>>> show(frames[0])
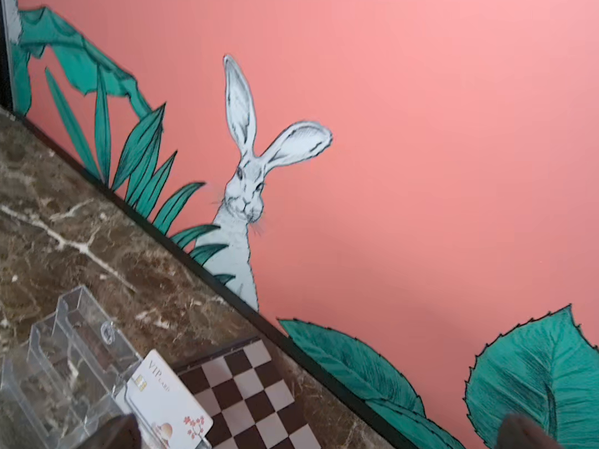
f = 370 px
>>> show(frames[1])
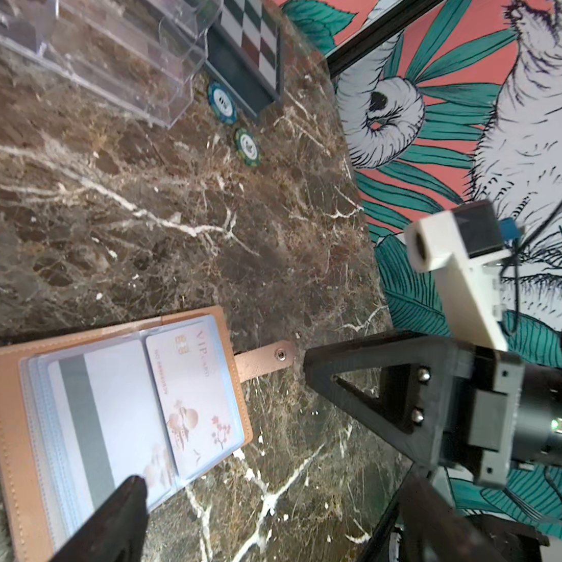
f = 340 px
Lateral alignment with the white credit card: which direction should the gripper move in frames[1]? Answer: left
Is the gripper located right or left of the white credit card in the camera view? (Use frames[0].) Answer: right
